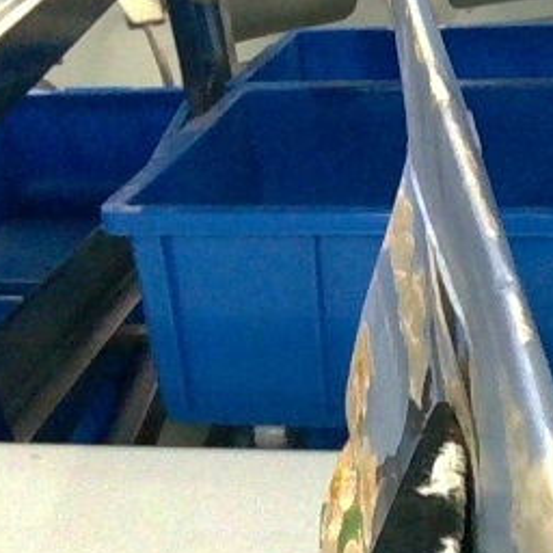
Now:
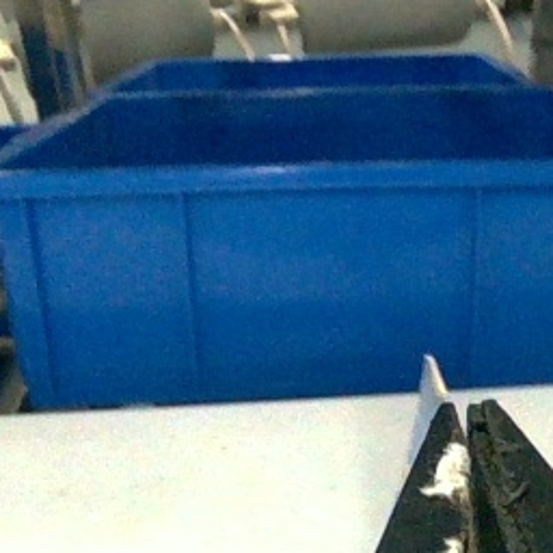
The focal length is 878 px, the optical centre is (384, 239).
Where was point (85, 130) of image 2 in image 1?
[221, 133]
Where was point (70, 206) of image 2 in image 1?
[203, 242]
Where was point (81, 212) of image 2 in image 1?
[214, 248]
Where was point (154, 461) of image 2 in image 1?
[279, 511]
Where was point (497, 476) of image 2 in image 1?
on the gripper
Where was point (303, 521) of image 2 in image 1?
out of view
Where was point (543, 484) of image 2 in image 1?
on the gripper
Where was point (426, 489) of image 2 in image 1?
on the gripper
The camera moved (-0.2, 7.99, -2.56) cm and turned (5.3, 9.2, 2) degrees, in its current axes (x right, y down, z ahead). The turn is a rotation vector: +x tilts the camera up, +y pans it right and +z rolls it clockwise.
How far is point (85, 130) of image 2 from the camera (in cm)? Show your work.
Match in image 1: (221, 133)
Lens distortion: small
Without the rotation = (221, 133) rotated by (-5.3, -9.2, -2) degrees = (69, 220)
Parallax in y = 220 - 130 = 90 px
Pixels from centre = 220 - 239 = -19 px
Depth = (focal length · move down - pixels from centre · move ahead) / parallax = (878 · 7.99 - (-19) · (-2.56)) / 90 = (7015.22 - 48.64) / 90 = 6966.58 / 90 = 77.4 cm
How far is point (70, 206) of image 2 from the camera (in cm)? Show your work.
Match in image 1: (203, 242)
Lens distortion: small
Without the rotation = (203, 242) rotated by (-5.3, -9.2, -2) degrees = (50, 335)
Parallax in y = 335 - 206 = 129 px
Pixels from centre = 335 - 239 = 96 px
Depth = (focal length · move down - pixels from centre · move ahead) / parallax = (878 · 7.99 - 96 · (-2.56)) / 129 = (7015.22 - (-245.76)) / 129 = 7260.98 / 129 = 56.3 cm
